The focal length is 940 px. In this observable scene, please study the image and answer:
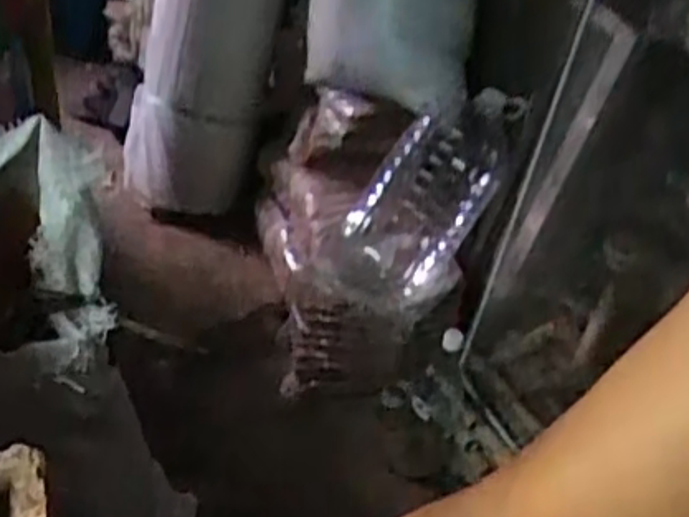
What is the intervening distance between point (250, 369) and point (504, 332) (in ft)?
1.625

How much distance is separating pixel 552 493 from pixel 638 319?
152.3cm

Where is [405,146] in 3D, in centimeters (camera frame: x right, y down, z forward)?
(10.6, -19.5, 163.6)

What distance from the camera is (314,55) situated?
6.046 feet

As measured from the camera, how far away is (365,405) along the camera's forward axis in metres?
1.646

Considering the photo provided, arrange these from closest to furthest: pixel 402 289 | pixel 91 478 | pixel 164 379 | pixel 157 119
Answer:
pixel 91 478 → pixel 164 379 → pixel 402 289 → pixel 157 119

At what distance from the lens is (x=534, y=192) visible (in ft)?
5.359

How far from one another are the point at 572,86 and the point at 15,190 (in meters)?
0.889

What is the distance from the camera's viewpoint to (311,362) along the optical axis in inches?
65.85

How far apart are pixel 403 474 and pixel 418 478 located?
0.093ft

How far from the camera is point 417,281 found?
5.482 feet

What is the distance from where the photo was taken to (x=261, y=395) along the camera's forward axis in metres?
1.611

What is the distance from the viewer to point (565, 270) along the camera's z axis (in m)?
1.796

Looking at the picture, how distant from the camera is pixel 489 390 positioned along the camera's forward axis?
5.548ft

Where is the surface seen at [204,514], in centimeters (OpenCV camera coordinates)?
(-23.0, 42.0, 152.2)

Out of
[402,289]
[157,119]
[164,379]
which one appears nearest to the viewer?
[164,379]

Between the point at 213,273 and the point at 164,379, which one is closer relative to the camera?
the point at 164,379

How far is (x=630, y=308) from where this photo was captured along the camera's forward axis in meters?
1.752

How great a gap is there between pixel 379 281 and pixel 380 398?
8.15 inches

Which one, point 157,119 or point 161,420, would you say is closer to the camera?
point 161,420

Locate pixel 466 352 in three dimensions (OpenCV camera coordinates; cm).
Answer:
(20.9, 16.1, 162.1)

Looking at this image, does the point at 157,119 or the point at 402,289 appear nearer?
the point at 402,289

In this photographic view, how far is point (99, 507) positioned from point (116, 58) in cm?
184.0
